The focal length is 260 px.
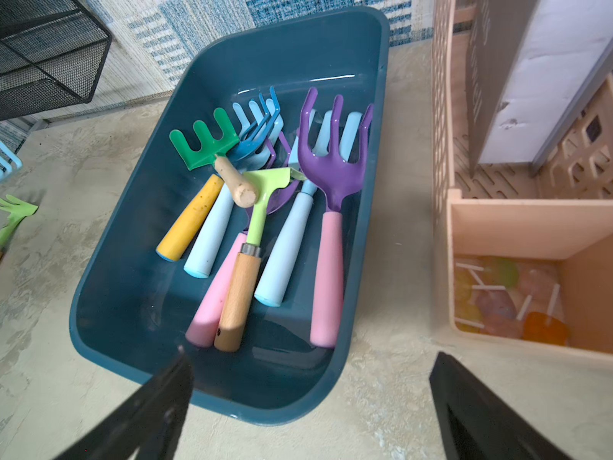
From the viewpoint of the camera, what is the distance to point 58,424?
0.28 m

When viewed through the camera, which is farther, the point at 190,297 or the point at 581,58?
the point at 190,297

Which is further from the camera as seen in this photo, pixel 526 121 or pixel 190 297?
pixel 190 297

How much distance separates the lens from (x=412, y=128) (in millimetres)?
281

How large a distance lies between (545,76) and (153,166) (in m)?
0.34

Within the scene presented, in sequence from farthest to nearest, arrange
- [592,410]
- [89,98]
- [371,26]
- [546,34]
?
[89,98] > [371,26] > [592,410] > [546,34]

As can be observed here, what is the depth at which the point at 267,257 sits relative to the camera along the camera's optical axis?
26.3cm

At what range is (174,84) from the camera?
0.48 m

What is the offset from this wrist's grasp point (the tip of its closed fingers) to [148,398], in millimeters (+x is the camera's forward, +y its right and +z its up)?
(-20, -48, 5)

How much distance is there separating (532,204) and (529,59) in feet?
0.27

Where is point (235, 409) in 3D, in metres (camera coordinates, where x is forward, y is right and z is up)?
(0.152, -0.042, -0.098)

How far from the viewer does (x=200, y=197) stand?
301 millimetres

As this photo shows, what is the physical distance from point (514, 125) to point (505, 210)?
0.09 m

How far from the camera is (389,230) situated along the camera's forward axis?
0.24m

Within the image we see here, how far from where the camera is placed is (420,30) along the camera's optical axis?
1.103ft

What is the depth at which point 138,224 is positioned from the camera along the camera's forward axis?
0.909 feet

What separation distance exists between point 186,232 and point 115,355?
0.13 metres

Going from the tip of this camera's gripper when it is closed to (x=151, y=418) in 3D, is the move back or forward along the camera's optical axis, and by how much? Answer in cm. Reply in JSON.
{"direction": "back", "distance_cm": 1.9}

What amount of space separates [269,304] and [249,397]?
75mm

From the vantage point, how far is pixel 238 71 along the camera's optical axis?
1.146ft

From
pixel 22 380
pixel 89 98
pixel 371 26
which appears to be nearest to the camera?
pixel 371 26

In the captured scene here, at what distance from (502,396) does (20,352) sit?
52.6 centimetres

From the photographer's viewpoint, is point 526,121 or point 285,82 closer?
point 526,121

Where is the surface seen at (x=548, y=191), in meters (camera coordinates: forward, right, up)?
(0.195, 0.189, 0.028)

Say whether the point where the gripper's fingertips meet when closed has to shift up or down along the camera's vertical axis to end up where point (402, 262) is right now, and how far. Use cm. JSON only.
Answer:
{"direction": "up", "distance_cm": 2.4}

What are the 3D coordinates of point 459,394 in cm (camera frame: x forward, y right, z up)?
(8.0, 4.8, -4.8)

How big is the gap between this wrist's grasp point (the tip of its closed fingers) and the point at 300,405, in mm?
63
